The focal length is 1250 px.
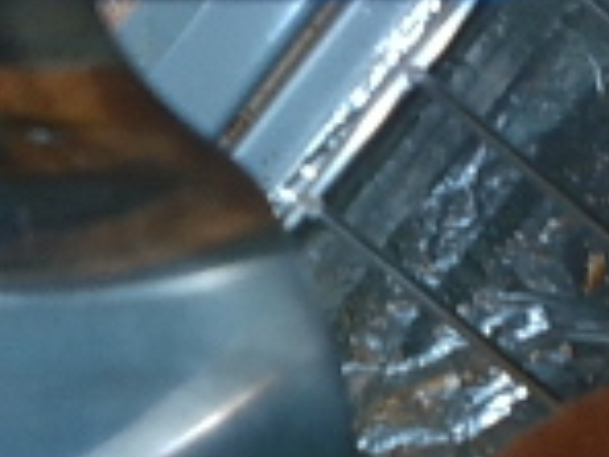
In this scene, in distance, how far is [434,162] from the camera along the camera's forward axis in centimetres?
19.8

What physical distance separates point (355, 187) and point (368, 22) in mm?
26

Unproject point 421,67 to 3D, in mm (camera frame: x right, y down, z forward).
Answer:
(17, -23, 187)

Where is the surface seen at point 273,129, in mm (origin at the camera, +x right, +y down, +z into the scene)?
(-4, -14, 183)

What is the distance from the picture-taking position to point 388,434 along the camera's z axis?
201 mm

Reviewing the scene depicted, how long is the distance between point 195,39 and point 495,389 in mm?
73

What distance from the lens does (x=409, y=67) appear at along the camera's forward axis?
185 millimetres

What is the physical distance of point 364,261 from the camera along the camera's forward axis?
0.197 meters

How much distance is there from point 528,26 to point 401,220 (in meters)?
0.036

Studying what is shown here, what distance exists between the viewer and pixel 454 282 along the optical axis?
20.2 centimetres

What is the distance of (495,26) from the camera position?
0.641 ft

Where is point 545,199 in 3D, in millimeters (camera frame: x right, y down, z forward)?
(38, -4, 205)

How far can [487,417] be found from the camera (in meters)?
0.204

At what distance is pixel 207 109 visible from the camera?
0.630ft

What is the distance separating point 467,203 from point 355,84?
0.031 metres

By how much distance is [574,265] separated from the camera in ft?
0.678

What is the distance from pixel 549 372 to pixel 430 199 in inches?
1.37
